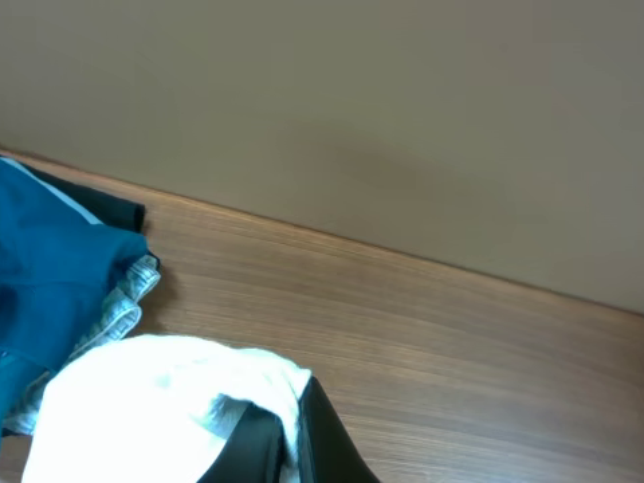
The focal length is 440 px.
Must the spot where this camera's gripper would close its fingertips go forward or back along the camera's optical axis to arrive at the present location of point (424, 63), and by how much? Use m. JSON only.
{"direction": "forward", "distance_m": 0.274}

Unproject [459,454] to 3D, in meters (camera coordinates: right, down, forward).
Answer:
(0.161, 0.251, 0.520)

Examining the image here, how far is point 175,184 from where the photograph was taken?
54.5 cm

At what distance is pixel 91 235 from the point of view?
39.0 centimetres

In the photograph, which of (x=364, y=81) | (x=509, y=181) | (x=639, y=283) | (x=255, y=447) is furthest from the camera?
(x=639, y=283)

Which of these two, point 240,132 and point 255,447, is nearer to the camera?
point 255,447

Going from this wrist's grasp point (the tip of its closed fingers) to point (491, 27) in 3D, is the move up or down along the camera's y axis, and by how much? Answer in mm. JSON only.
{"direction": "up", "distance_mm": 197}

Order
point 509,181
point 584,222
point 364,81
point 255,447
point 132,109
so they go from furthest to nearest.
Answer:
point 584,222 → point 509,181 → point 132,109 → point 364,81 → point 255,447

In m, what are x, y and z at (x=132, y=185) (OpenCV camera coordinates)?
(-0.246, -0.072, 0.548)

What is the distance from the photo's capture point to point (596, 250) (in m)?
0.589

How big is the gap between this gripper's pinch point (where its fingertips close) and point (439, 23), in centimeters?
32.8

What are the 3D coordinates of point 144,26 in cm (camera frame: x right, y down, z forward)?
(-15.0, -18.1, 35.5)

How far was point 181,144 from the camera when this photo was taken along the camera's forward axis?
1.571 ft

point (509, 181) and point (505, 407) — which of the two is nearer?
point (509, 181)

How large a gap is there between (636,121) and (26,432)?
23.14 inches

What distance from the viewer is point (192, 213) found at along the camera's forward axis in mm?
558

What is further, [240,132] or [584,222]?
[584,222]

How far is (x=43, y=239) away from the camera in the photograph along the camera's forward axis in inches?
14.67

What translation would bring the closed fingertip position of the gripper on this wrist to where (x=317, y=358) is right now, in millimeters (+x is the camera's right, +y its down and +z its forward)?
(0, 106, 424)

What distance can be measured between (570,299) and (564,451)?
236mm

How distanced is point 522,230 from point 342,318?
0.830 feet

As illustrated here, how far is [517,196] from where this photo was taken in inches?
20.07

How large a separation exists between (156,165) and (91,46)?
0.163 meters

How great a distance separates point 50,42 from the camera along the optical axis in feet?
1.230

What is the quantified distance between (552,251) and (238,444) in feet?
2.056

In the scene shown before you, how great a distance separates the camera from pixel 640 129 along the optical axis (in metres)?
0.412

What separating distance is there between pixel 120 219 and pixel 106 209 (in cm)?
2.0
